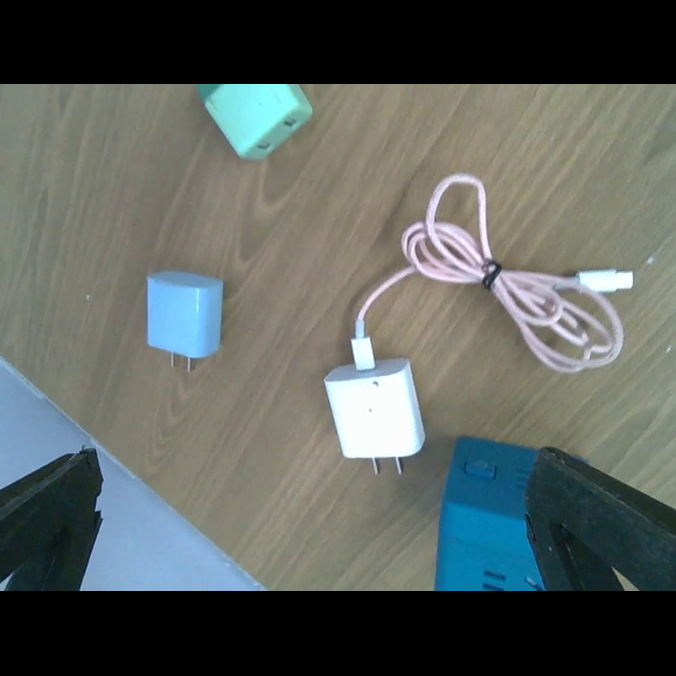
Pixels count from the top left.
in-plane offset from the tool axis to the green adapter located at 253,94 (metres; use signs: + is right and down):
-0.026, -0.073
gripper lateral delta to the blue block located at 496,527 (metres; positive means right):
0.072
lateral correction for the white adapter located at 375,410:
right
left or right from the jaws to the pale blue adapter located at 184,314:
left
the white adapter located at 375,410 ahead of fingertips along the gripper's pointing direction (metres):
0.109
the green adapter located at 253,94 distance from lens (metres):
0.213
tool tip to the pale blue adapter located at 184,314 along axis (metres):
0.161
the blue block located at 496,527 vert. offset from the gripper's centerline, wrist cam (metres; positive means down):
0.077
